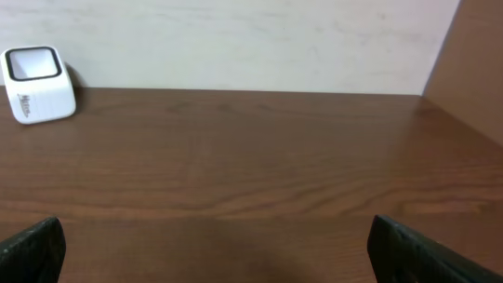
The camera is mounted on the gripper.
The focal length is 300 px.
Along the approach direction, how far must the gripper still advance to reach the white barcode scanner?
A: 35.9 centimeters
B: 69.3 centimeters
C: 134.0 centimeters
A: 35.9 centimeters
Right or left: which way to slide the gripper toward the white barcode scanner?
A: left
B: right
A: left
